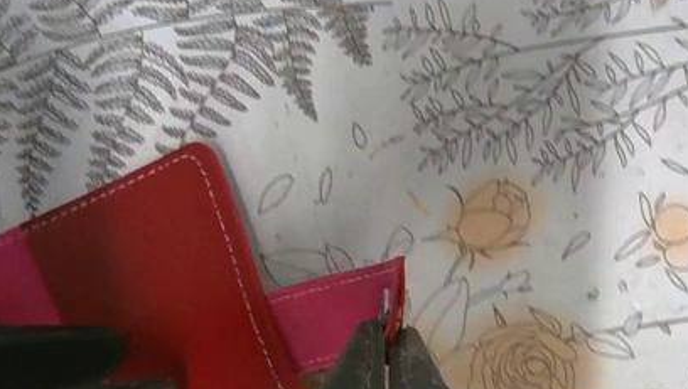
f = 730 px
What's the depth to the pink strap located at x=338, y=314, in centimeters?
18.5

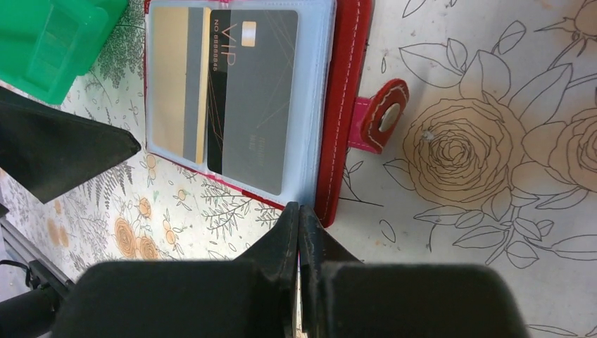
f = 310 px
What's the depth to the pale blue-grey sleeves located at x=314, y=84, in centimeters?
13.0

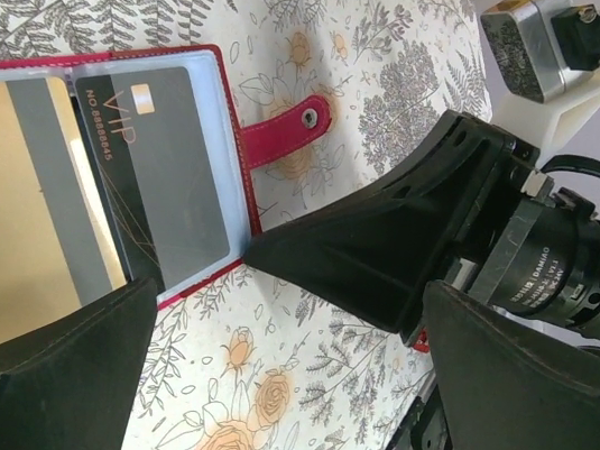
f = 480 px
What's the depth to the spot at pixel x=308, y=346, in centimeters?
28.4

